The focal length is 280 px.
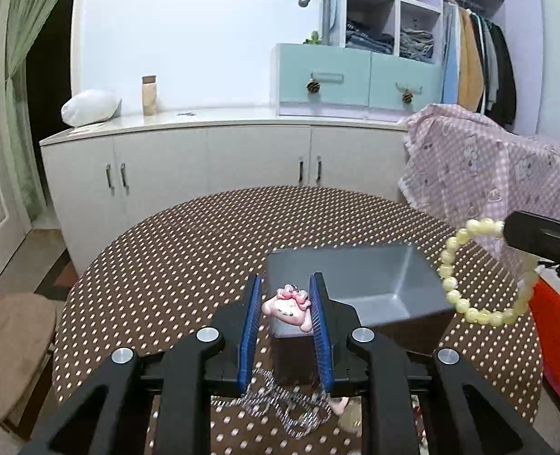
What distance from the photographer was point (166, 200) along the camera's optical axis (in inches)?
40.16

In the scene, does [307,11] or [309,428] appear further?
[307,11]

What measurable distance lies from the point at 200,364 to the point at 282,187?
48.1cm

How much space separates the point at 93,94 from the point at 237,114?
739 mm

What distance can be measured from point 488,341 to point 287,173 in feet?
2.942

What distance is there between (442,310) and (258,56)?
1362mm

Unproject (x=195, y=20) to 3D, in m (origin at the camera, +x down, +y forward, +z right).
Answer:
(-0.994, 1.051, -0.419)

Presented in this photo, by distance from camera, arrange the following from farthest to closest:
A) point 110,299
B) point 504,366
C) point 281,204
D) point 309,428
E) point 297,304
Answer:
point 281,204, point 110,299, point 504,366, point 309,428, point 297,304

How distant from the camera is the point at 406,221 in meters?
0.427

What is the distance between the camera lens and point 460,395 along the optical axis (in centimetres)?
4.9

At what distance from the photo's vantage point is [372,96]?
100.7cm

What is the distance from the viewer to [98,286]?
27.1 centimetres

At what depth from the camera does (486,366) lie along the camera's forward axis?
7.27 inches

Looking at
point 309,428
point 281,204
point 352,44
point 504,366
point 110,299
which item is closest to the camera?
point 309,428

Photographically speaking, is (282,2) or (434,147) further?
(282,2)

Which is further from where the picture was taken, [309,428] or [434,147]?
[434,147]

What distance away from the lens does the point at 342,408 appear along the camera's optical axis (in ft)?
0.551

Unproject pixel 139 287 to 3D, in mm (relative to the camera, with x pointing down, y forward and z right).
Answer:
(68, 278, -154)

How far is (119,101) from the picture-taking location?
3.938 ft

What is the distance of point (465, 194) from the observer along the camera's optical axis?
78.7 cm

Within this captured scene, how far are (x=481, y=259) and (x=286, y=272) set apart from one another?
28.8cm

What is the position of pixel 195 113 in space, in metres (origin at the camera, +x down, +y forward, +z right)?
(-0.493, 1.120, -0.371)

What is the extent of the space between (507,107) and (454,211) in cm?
72.3
